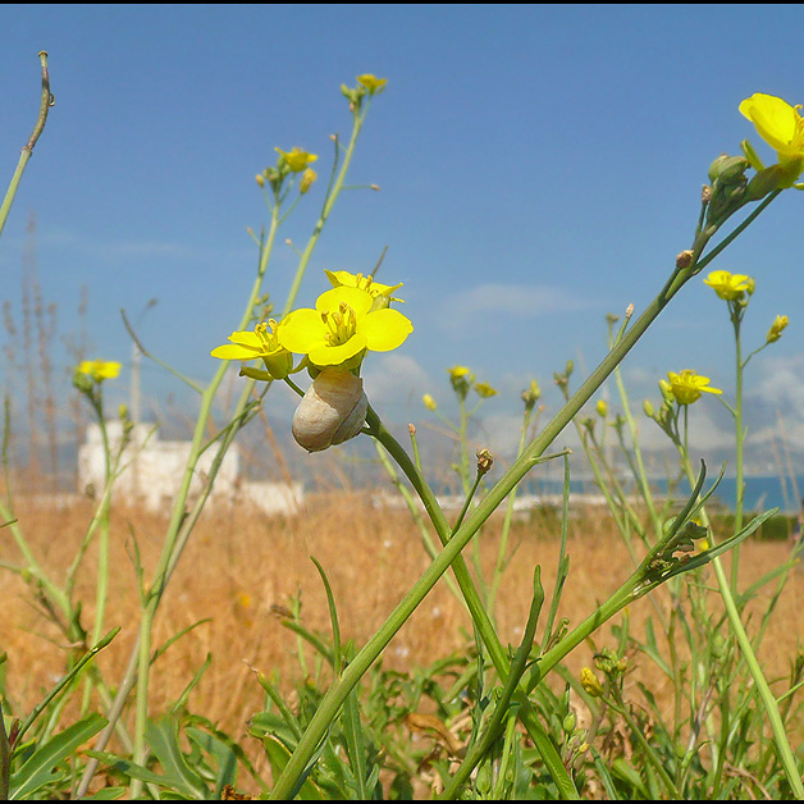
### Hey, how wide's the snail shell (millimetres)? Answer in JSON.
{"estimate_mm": 15}

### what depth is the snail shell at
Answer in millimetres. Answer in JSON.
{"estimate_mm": 172}

